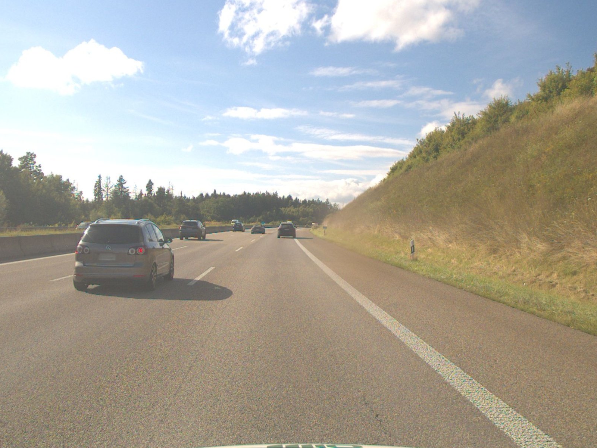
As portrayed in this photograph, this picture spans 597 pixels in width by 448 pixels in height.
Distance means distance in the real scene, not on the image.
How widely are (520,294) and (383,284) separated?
4.00 m

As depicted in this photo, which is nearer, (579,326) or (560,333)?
(560,333)

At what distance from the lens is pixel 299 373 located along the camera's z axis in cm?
631

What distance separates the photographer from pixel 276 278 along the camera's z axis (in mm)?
17080

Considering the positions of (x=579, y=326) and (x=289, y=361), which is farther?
(x=579, y=326)

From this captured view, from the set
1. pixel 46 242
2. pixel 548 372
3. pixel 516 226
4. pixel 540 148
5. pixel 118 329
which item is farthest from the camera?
pixel 540 148

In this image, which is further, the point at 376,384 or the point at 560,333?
the point at 560,333

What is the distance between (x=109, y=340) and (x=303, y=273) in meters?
11.2

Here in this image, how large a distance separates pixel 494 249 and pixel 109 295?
15465 mm

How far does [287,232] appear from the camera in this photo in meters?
62.8

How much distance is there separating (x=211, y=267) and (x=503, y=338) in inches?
543

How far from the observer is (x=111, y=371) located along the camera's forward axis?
6.24 metres

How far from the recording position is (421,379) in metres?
6.13

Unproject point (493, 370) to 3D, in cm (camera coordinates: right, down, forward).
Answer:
(208, 149, 651)

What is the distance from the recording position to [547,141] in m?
36.3

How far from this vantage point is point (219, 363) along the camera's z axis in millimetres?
6732

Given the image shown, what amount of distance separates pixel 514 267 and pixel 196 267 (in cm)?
1052

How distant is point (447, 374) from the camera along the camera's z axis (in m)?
6.42

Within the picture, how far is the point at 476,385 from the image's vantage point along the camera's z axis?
5880 millimetres

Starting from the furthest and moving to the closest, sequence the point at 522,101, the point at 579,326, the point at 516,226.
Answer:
the point at 522,101
the point at 516,226
the point at 579,326

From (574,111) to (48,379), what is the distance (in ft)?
126

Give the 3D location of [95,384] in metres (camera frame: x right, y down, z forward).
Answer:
(-1.94, 1.46, 5.72)

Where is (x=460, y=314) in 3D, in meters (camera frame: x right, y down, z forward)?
(2.84, 1.52, 10.68)
